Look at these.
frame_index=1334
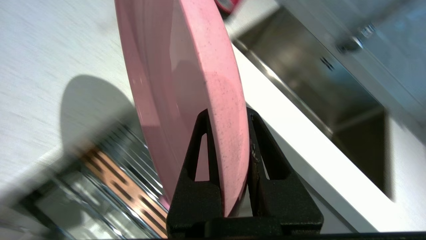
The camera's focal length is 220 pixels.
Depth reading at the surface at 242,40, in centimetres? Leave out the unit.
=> 62.1
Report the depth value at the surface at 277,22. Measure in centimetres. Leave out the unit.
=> 76.3
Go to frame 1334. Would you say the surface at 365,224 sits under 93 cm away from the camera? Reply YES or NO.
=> YES.
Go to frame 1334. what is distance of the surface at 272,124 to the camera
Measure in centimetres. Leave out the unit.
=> 43.6
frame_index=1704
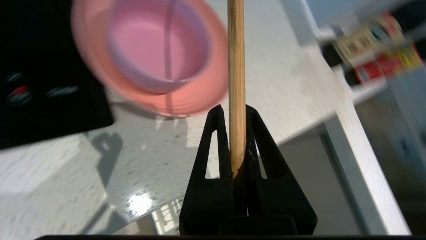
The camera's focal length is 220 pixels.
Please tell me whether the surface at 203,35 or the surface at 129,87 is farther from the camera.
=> surface at 203,35
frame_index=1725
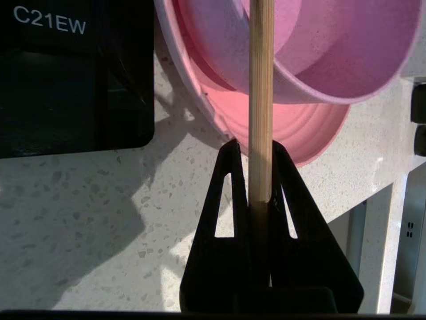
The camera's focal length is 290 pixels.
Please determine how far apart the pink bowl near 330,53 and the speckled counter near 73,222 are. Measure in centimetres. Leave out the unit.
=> 17.5
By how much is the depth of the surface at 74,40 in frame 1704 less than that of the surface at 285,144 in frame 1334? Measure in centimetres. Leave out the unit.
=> 19.9
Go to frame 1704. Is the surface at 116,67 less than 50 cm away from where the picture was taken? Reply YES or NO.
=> YES.
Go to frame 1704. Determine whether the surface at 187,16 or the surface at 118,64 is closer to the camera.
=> surface at 118,64
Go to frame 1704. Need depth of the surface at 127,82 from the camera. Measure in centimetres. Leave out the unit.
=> 23.4
